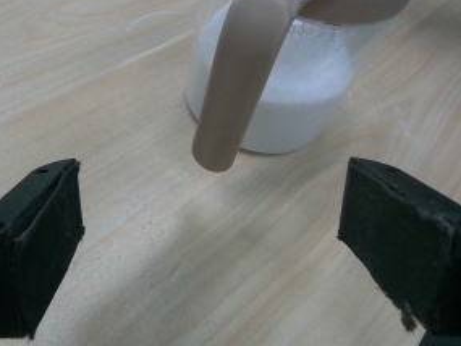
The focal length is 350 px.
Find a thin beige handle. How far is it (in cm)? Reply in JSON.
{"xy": [264, 8], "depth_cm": 9.7}
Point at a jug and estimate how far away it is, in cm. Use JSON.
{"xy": [295, 12], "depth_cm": 9.9}
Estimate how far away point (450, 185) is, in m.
0.182
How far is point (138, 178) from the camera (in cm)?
16.2
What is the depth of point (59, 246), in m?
0.082
